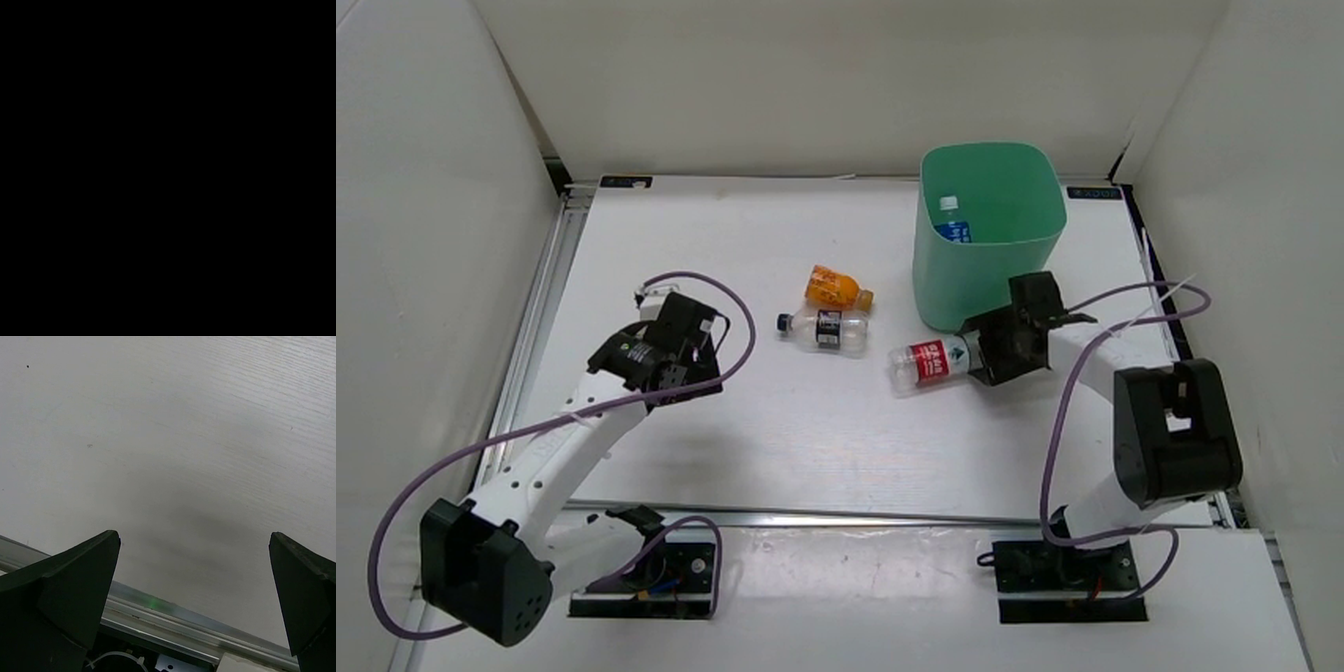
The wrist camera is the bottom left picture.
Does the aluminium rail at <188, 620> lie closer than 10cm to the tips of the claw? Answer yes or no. no
